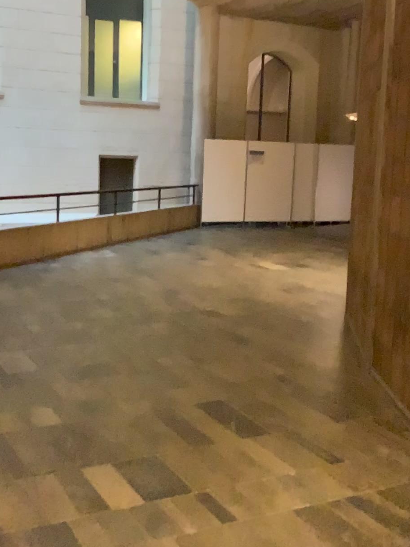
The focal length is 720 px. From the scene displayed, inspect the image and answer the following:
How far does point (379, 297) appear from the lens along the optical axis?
5010 millimetres

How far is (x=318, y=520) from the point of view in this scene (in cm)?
316

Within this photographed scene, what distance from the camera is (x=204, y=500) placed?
3302 mm

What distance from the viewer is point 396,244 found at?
184 inches

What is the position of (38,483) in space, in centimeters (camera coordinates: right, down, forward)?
(-77, 98, 338)

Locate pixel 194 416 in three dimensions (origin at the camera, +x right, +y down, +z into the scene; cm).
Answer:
(-7, 84, 431)

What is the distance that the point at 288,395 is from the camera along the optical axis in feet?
15.5

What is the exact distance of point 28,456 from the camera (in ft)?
12.0

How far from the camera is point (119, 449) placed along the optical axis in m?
3.80

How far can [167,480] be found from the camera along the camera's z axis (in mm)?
3482

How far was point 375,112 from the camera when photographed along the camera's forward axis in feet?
16.3
